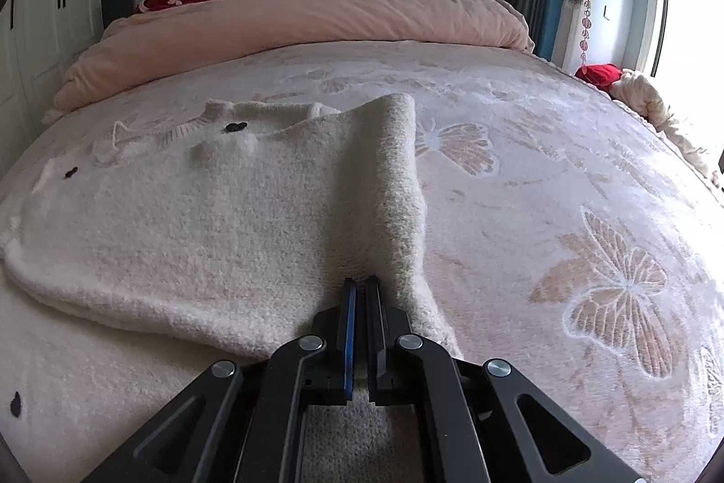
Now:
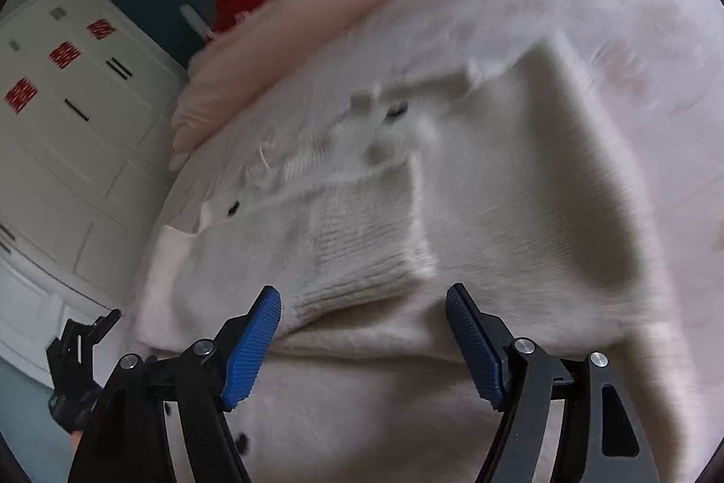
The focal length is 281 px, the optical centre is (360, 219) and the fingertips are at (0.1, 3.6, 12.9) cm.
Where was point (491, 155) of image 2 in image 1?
[290, 179]
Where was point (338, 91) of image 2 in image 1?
[203, 101]
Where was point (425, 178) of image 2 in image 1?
[224, 182]
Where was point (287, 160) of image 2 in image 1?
[130, 142]
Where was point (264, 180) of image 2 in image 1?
[105, 154]
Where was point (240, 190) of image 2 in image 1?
[83, 157]
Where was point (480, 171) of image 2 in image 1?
[274, 186]
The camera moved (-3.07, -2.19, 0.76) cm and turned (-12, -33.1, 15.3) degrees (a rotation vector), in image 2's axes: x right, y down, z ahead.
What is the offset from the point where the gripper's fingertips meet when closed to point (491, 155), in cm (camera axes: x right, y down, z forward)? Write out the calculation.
Same point in image 1: (290, 179)
Lens distortion: too large to triangulate
Estimated depth ≈ 13.7 cm
Right of the camera ≈ 7.1 cm
Down from the camera ≈ -3.4 cm
From the fingertips = (right, down, depth) - fingertips = (7.1, -3.4, 13.7) - (0.1, 3.6, 12.9) = (7.0, -7.0, 0.8) cm
Would the fingertips close on that exact spot? no
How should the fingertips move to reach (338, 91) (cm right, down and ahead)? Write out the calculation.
Same point in image 1: (203, 101)
Lens distortion: too large to triangulate
Estimated depth ≈ 31.6 cm
Right of the camera ≈ -2.7 cm
Down from the camera ≈ -15.5 cm
From the fingertips = (right, down, depth) - fingertips = (-2.7, -15.5, 31.6) - (0.1, 3.6, 12.9) = (-2.8, -19.1, 18.7) cm
Would the fingertips close on that exact spot? no
